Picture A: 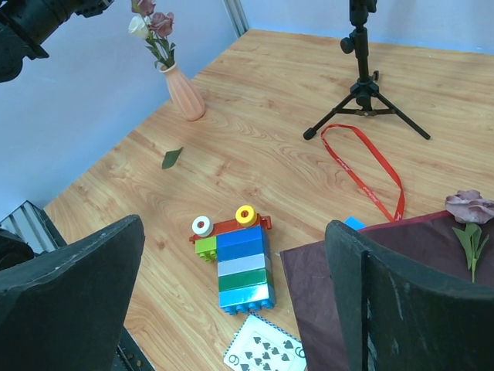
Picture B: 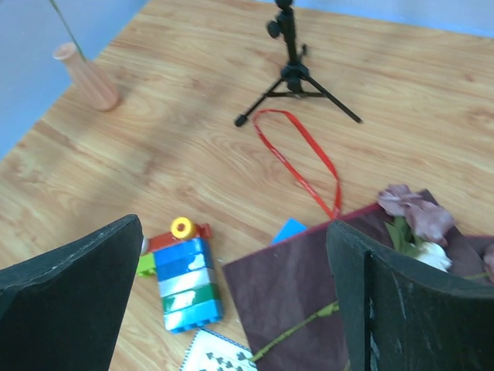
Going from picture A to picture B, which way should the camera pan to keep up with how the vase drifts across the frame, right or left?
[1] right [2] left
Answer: [2]
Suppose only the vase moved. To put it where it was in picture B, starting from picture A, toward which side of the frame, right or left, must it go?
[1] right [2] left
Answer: [2]
